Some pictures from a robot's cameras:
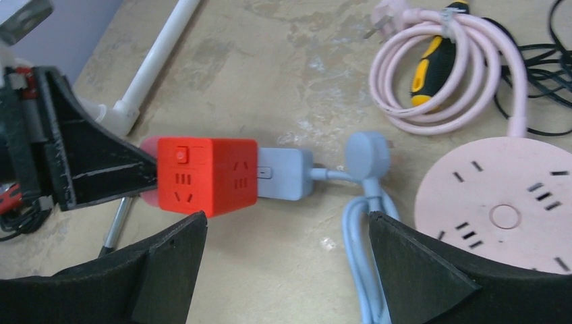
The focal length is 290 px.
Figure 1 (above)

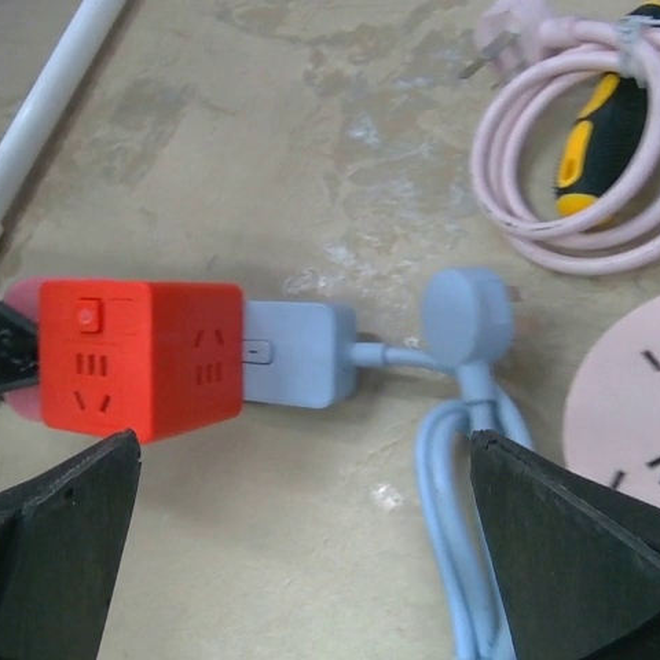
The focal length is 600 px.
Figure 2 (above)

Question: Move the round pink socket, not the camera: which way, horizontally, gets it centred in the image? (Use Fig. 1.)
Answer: right

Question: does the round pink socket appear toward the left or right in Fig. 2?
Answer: left

